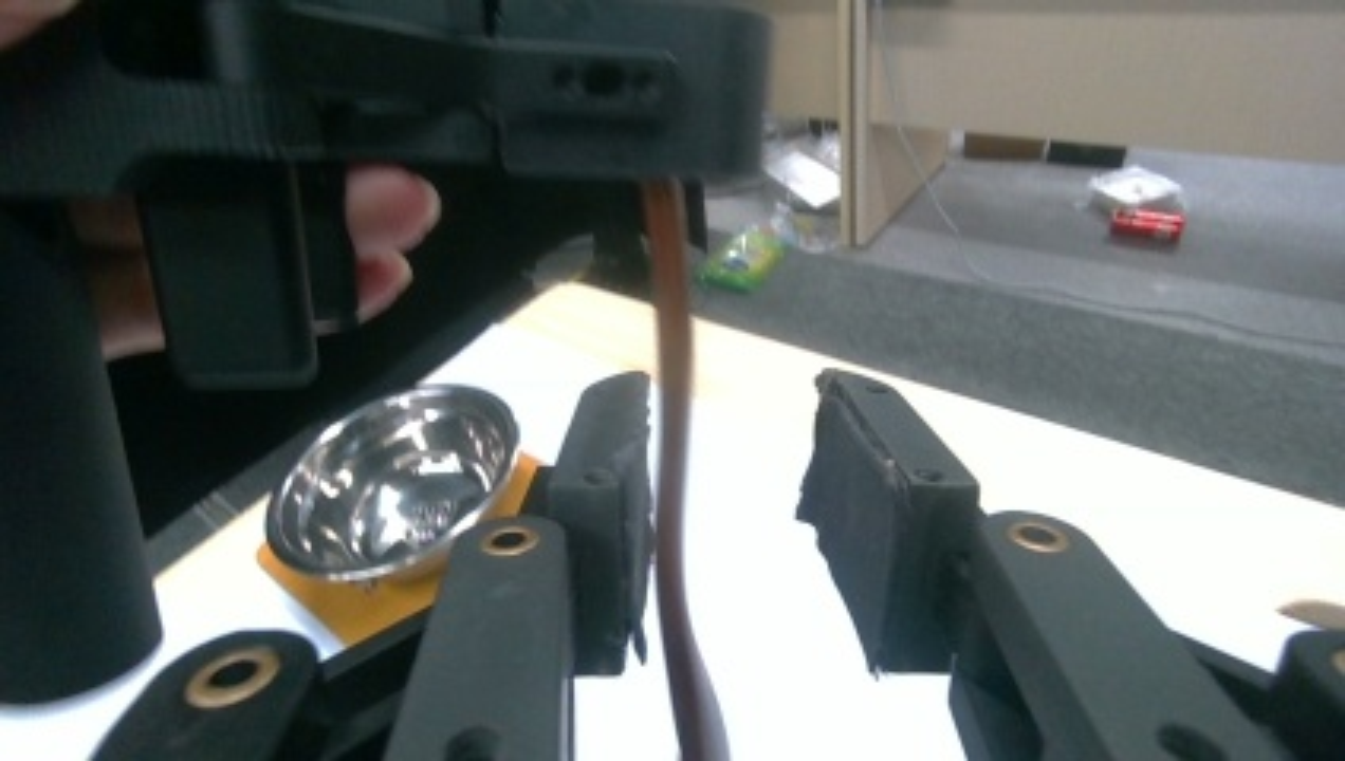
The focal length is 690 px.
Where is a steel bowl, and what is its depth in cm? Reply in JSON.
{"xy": [394, 483], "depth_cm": 41.3}
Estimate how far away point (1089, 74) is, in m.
1.285
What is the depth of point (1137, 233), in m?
1.660
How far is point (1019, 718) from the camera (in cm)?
6.6
